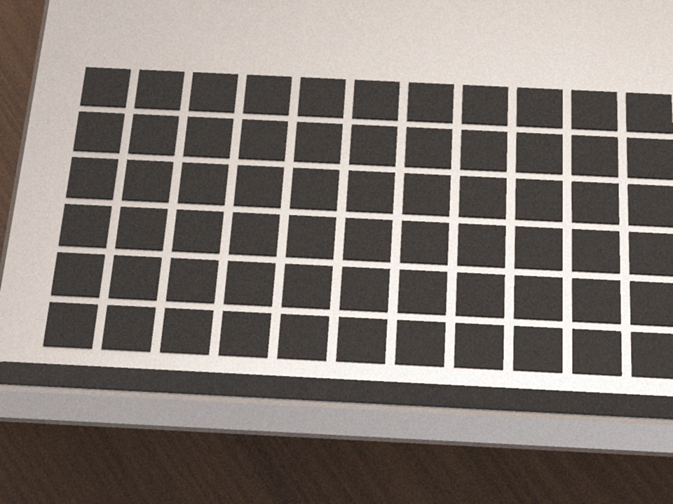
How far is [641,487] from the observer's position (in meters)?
0.611

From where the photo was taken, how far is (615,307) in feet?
2.064

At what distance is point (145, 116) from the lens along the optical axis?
0.668 m

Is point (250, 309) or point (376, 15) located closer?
point (250, 309)

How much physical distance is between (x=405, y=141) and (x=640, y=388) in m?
0.120

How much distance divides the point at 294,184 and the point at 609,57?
4.85 inches

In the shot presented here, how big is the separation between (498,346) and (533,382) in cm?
1.6

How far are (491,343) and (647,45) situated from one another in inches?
5.29

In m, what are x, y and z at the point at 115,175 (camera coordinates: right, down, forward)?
(-0.075, -0.026, 0.656)

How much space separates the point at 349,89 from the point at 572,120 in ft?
0.257

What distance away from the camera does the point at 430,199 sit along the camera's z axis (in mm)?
650

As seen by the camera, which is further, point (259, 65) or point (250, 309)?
point (259, 65)

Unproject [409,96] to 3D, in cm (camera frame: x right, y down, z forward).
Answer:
(2.5, -5.4, 67.2)

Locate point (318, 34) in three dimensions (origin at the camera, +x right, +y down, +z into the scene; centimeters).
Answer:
(-0.6, -7.8, 68.7)

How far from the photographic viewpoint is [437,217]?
2.126ft

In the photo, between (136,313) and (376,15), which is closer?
(136,313)

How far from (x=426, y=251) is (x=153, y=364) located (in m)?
0.098

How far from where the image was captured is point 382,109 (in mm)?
669

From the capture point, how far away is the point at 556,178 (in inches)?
25.82

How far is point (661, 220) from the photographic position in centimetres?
64.6

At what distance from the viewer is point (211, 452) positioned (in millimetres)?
617
